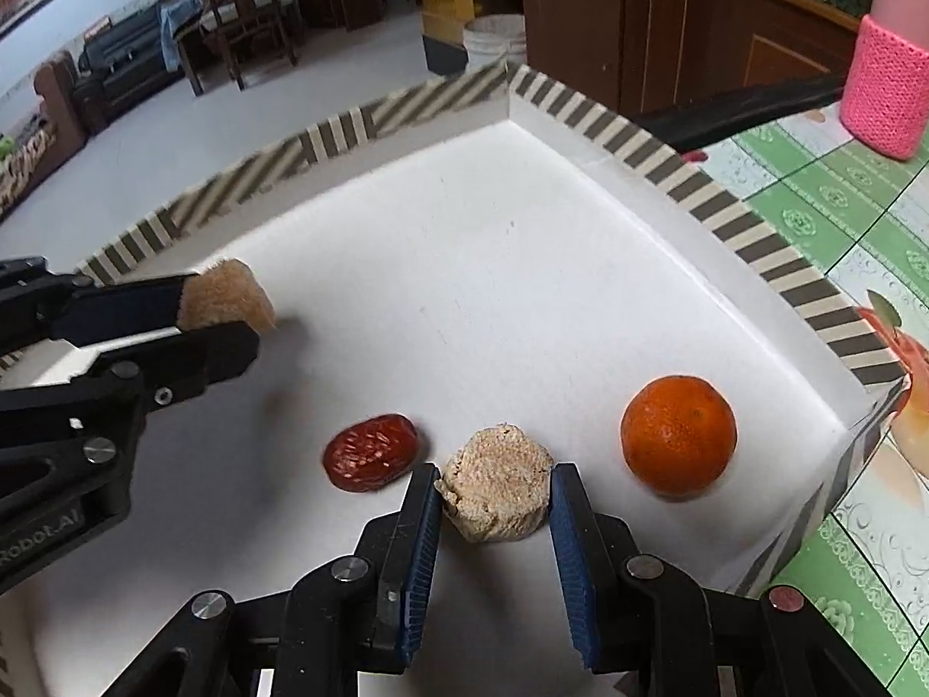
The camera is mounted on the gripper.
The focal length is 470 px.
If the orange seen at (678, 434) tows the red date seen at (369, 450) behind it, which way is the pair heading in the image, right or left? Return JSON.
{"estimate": "right"}
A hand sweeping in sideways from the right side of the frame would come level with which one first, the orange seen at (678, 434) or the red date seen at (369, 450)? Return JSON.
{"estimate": "the orange"}
